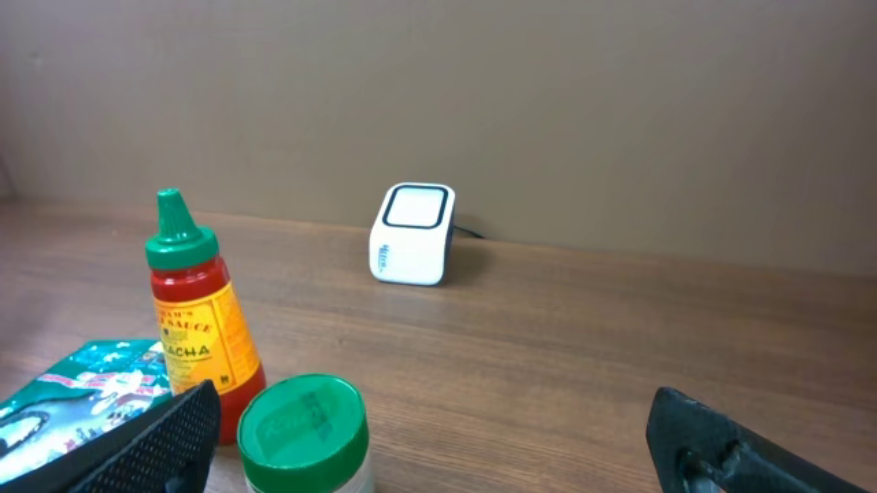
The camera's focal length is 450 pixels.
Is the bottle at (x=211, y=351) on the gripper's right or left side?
left
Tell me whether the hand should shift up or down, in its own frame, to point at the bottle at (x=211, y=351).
Down
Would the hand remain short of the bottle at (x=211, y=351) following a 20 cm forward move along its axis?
No
